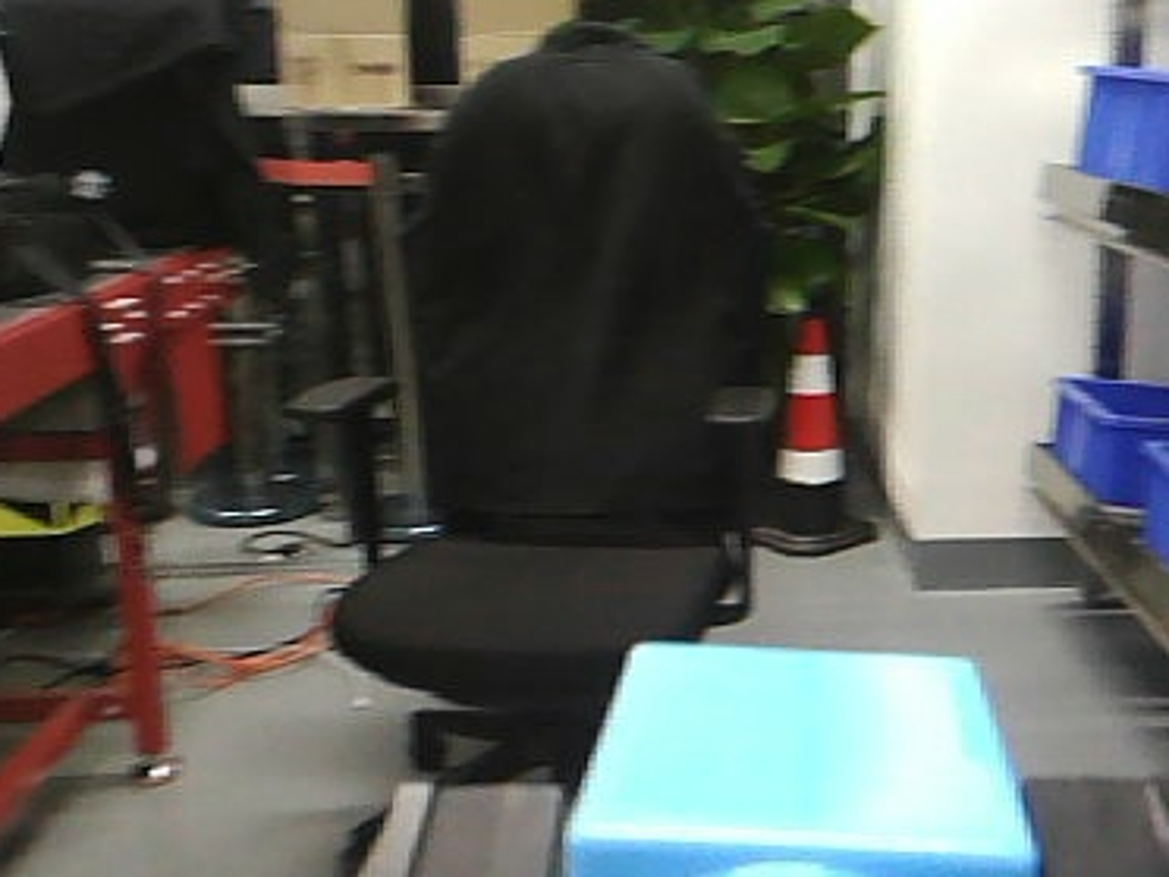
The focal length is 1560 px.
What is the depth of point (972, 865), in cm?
9.1
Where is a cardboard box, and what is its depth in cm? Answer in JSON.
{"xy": [340, 20], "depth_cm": 318.8}
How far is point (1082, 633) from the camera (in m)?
2.874
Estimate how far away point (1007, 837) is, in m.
0.093
